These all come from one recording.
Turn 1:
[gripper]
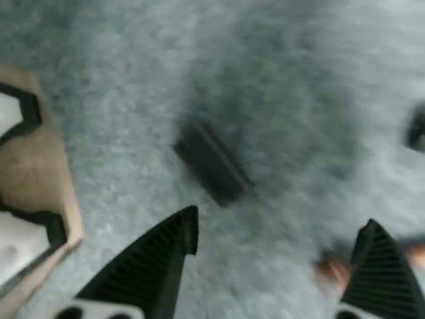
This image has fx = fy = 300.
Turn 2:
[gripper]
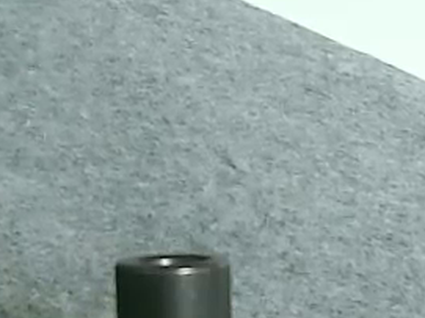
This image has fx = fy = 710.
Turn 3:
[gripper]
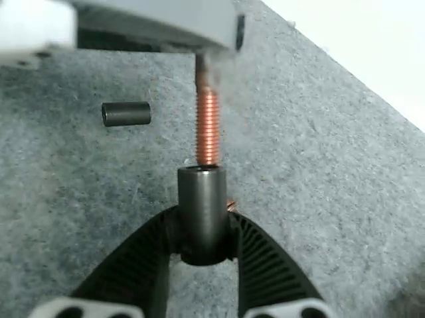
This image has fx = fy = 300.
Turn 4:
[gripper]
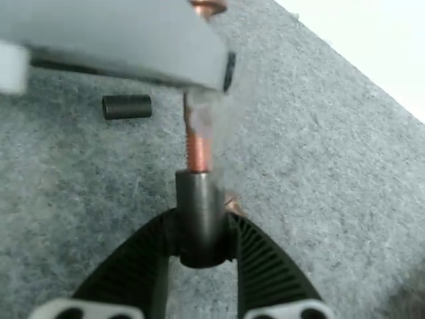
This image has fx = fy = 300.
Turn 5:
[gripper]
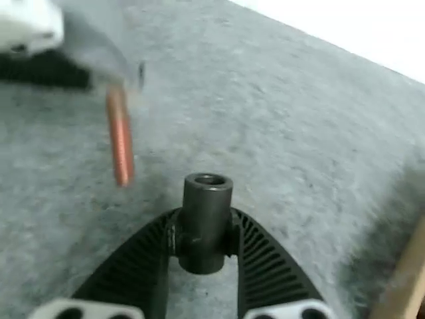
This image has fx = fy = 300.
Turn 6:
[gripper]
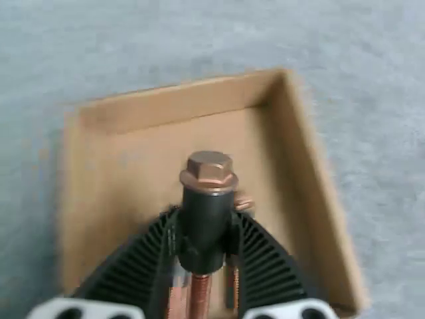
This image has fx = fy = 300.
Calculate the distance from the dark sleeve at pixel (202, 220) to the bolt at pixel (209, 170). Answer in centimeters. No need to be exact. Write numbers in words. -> Two centimetres
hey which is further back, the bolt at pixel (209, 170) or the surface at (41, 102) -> The surface at (41, 102)
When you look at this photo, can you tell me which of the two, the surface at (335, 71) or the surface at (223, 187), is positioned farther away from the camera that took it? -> The surface at (335, 71)
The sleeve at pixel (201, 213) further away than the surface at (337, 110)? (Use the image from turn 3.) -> No
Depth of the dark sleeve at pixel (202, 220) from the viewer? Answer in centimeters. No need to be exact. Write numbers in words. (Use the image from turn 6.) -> Eleven centimetres
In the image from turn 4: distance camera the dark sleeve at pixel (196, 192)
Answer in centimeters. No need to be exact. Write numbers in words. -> Ten centimetres
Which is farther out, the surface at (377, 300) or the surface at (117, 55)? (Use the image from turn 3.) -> The surface at (117, 55)
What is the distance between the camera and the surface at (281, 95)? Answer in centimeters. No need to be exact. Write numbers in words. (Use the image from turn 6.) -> Twenty-three centimetres
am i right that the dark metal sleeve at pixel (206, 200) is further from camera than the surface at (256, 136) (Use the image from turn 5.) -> No
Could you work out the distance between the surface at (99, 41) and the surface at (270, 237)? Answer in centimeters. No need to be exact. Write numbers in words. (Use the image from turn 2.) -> Fifteen centimetres
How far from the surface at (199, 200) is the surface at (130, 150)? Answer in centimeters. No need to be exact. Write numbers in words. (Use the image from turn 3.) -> Twelve centimetres
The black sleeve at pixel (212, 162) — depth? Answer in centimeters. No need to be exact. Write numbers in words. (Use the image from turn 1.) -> Thirteen centimetres
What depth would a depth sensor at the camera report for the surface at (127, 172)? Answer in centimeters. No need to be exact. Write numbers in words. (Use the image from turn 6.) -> Twenty-three centimetres
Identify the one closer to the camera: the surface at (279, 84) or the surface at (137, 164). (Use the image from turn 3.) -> The surface at (137, 164)
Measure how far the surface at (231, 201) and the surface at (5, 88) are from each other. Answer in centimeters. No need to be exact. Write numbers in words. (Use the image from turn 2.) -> Twelve centimetres
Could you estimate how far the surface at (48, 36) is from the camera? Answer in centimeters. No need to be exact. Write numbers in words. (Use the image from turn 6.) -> Thirty centimetres
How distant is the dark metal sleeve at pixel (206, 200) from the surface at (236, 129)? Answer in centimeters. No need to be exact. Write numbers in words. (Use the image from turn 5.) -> Sixteen centimetres
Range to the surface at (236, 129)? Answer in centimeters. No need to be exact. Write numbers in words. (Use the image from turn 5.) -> Twenty-six centimetres
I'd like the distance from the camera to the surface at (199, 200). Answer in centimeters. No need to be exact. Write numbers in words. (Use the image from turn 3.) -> Eleven centimetres
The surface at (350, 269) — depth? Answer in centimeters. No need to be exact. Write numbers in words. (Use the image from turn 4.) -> Twenty-two centimetres
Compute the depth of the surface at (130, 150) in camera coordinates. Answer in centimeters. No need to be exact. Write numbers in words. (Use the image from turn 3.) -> Twenty-two centimetres
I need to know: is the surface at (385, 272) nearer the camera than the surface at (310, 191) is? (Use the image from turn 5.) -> Yes
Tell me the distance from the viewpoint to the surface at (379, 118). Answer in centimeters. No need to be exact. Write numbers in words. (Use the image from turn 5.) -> Thirty-one centimetres
